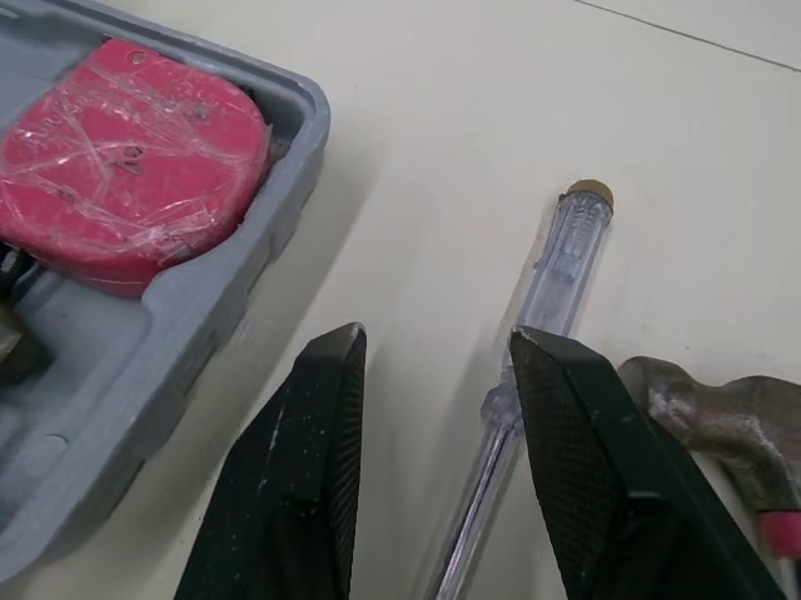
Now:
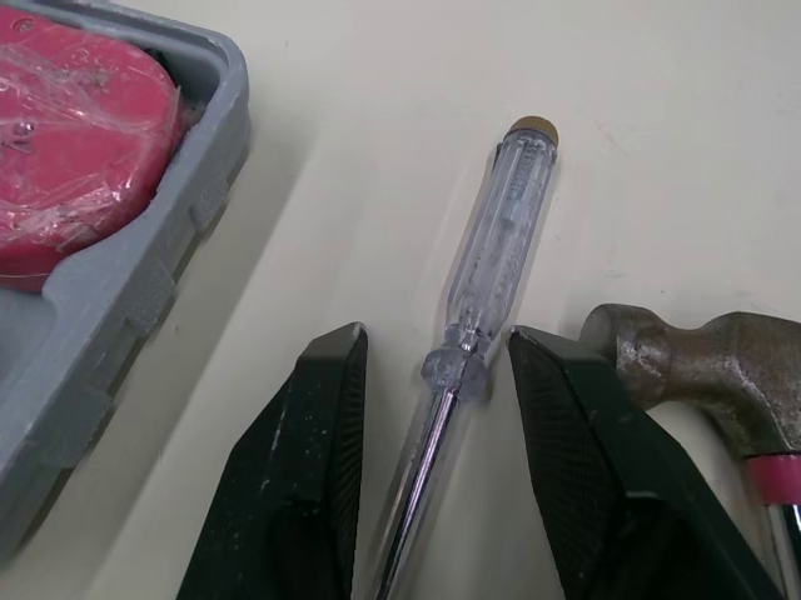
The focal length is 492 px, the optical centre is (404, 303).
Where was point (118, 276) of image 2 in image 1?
[210, 292]
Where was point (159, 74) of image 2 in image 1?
[253, 111]
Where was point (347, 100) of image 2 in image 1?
[411, 144]
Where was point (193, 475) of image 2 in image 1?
hidden
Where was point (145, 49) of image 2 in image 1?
[240, 86]
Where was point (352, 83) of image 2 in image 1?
[416, 128]
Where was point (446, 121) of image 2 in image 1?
[500, 172]
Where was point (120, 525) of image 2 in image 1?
[190, 517]
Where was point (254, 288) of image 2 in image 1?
[320, 311]
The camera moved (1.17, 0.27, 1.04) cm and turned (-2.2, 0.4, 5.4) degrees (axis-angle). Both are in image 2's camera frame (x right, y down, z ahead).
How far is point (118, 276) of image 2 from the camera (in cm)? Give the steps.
Match in image 1: (210, 292)
Lens distortion: small
Without the rotation = (210, 292) rotated by (2.2, -0.4, -5.4) degrees = (205, 292)
Shift in x = 205 - 118 = 87 px
Pixels from centre = 205 - 404 = -199 px
Depth = (focal length × move right - pixels from centre × move ahead) / shift = (492 × 1.17 - (-199) × 1.04) / 87 = (575.64 - (-206.96)) / 87 = 782.6 / 87 = 9.0 cm
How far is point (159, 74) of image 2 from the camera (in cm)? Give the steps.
Match in image 1: (253, 111)
Lens distortion: small
Without the rotation = (253, 111) rotated by (2.2, -0.4, -5.4) degrees = (228, 104)
Shift in x = 228 - 159 = 69 px
Pixels from centre = 228 - 404 = -176 px
Depth = (focal length × move right - pixels from centre × move ahead) / shift = (492 × 1.17 - (-176) × 1.04) / 69 = (575.64 - (-183.04)) / 69 = 758.68 / 69 = 11.0 cm
